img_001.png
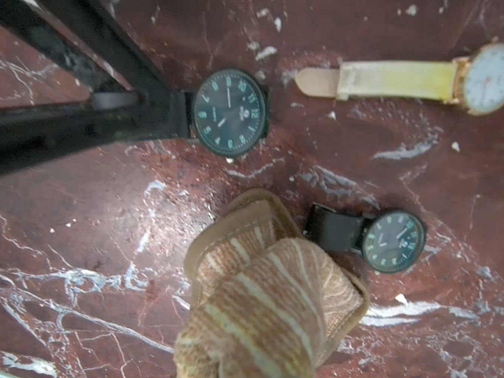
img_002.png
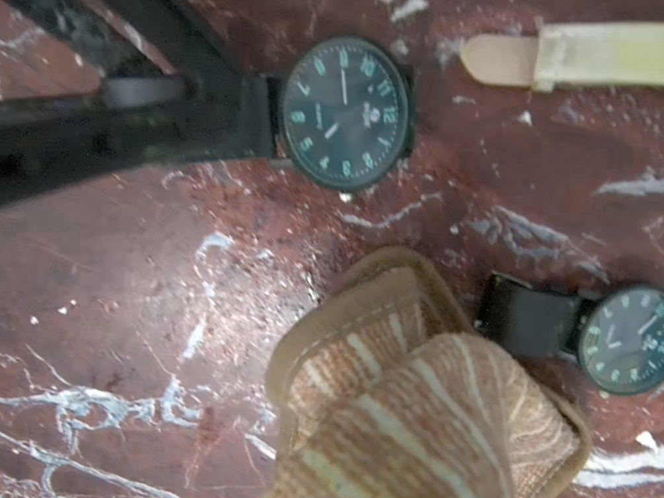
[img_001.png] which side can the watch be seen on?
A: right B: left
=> A
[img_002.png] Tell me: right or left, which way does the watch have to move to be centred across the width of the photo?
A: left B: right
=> A
